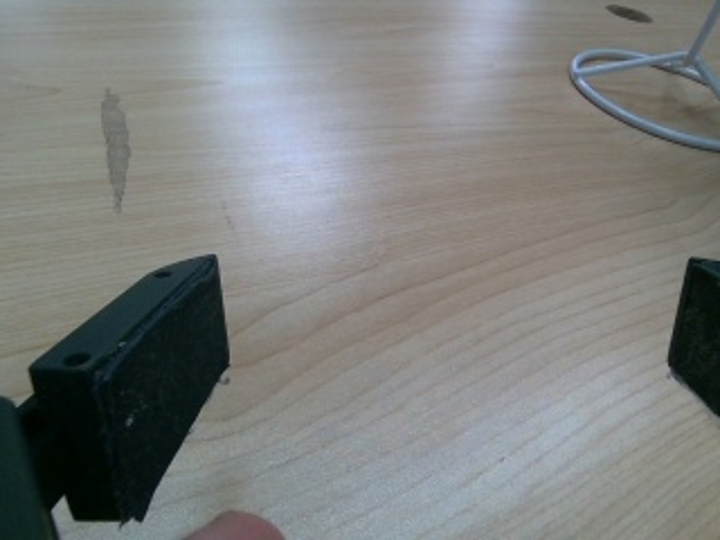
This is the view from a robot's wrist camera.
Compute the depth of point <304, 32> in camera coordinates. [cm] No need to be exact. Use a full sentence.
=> Measured from the camera, point <304, 32> is 31 cm away.
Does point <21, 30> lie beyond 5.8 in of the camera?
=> yes
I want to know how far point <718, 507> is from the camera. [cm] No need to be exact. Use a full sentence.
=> Relative to the camera, point <718, 507> sits at a depth of 12 cm.
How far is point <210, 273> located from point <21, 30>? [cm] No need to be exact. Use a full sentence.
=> Point <210, 273> and point <21, 30> sit about 27 cm from each other.
